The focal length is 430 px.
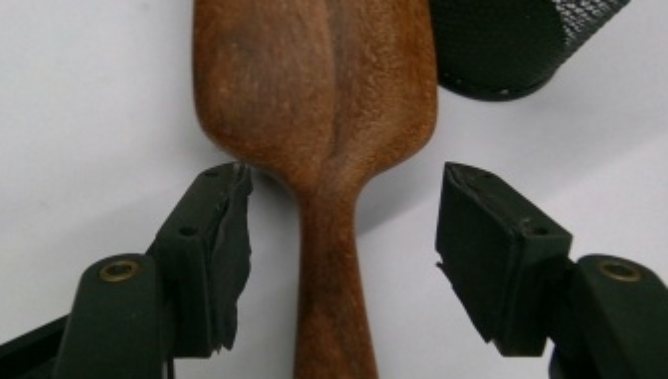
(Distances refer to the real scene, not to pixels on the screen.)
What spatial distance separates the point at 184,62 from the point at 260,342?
0.113 meters

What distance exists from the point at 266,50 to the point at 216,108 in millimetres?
24

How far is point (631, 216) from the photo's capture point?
18.6 centimetres

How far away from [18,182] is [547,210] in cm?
20.0

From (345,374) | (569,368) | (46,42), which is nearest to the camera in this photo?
(569,368)

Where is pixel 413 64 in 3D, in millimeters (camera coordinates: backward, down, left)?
(-144, -41, -26)

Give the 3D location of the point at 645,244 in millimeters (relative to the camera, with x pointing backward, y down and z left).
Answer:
(-182, 23, -129)

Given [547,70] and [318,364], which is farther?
[547,70]

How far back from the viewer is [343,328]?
0.123m

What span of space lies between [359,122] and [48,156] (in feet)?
0.365

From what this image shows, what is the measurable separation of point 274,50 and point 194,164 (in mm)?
54

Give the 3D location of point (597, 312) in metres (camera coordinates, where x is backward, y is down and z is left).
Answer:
(-0.064, 0.018, -0.038)

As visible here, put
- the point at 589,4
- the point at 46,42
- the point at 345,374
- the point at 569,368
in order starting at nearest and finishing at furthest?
the point at 569,368, the point at 345,374, the point at 589,4, the point at 46,42

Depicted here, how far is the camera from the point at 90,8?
17.5 cm

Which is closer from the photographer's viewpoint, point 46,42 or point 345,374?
point 345,374

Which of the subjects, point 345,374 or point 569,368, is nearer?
point 569,368

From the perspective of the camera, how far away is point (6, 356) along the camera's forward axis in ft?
0.202

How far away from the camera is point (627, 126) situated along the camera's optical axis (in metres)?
0.203

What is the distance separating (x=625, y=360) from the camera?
0.055 m

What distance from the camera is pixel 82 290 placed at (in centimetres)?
6.5

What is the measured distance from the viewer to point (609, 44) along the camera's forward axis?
0.219 meters

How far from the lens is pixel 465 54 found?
0.578 feet

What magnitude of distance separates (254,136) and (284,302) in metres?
0.058
